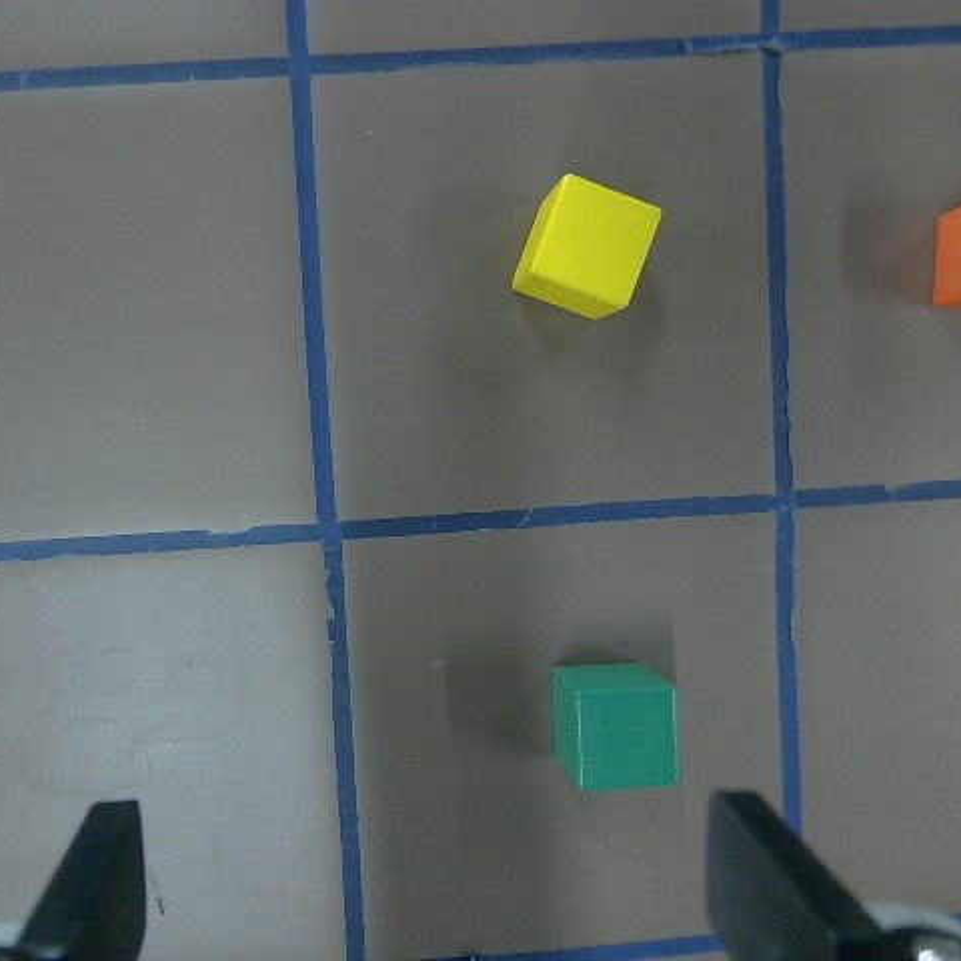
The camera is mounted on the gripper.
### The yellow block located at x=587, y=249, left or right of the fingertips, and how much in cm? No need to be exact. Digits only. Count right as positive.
+10

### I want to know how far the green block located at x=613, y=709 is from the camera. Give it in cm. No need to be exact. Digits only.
45

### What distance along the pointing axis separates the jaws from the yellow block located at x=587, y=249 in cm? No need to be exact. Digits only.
29

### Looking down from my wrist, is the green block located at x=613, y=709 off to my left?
no

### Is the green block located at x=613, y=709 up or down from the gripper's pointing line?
down

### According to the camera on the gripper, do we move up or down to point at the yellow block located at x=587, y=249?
up

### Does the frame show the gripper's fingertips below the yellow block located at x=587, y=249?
yes

